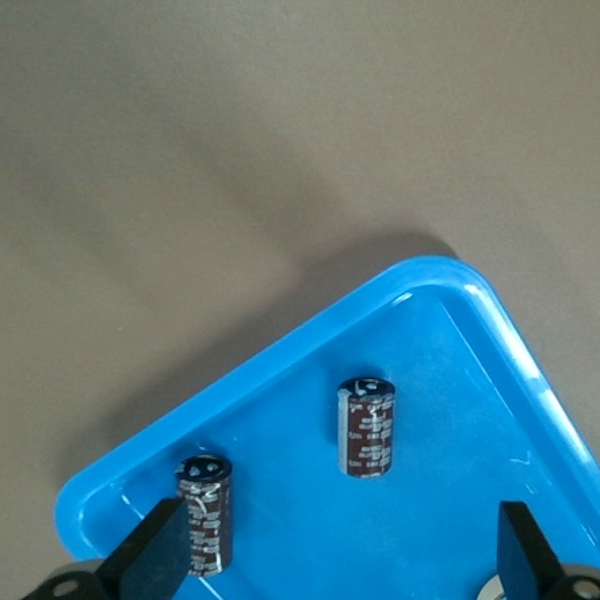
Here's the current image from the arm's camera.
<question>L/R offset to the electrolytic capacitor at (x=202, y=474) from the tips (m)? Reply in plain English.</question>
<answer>About 0.083m to the left.</answer>
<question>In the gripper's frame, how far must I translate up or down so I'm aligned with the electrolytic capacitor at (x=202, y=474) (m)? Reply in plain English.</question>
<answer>It's 0.024m down.</answer>
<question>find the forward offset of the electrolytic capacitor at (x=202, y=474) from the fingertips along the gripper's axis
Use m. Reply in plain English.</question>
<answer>Close to 0.112m.</answer>
